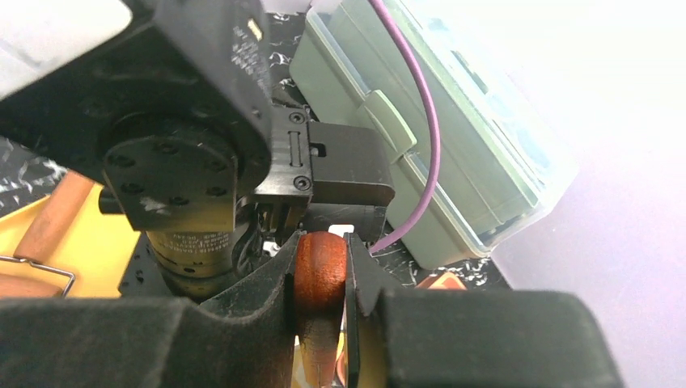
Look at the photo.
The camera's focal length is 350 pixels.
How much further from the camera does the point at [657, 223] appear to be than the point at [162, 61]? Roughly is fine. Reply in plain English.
The point at [657, 223] sits 16 in further back.
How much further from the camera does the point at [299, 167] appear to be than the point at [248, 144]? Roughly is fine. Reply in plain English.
The point at [299, 167] sits 2 in further back.
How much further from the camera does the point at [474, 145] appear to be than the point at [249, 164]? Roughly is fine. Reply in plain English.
The point at [474, 145] sits 13 in further back.
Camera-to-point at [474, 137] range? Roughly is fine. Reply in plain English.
It's roughly 17 in from the lens.
